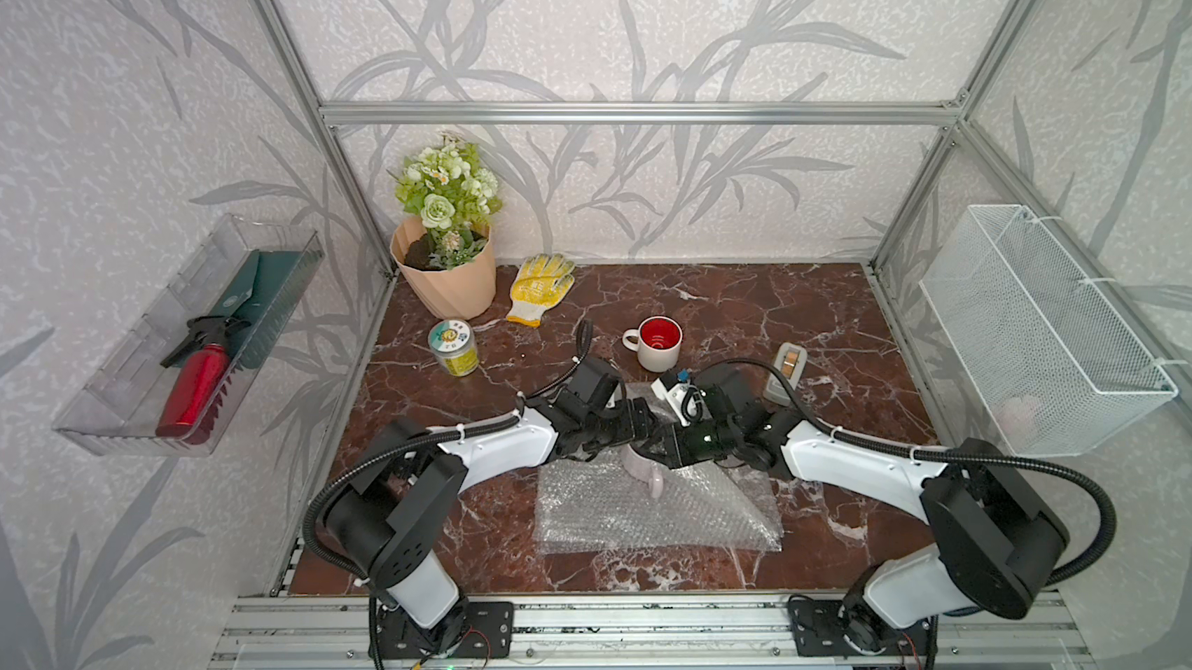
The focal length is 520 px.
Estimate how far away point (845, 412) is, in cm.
98.4
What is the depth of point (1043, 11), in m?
0.804
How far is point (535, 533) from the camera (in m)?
0.835
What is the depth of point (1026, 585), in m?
0.432
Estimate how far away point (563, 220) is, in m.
1.185
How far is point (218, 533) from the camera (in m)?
0.752
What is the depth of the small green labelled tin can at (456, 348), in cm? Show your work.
Physical span ~ 12.1 cm
Edge pixels: (442, 320), (469, 375)
Apparent span = sqrt((469 - 442)**2 + (375 - 320)**2) = 61 px
Distance from the camera = focal length * physical span / apparent span = 520 * 12.1 / 61 = 103.1 cm
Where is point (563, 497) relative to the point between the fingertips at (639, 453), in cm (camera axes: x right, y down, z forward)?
-12.5, 8.2, 2.8
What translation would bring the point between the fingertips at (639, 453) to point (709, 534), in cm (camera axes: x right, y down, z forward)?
11.3, 12.8, -0.8
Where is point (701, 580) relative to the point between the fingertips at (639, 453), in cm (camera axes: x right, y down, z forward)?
9.5, 18.7, -3.7
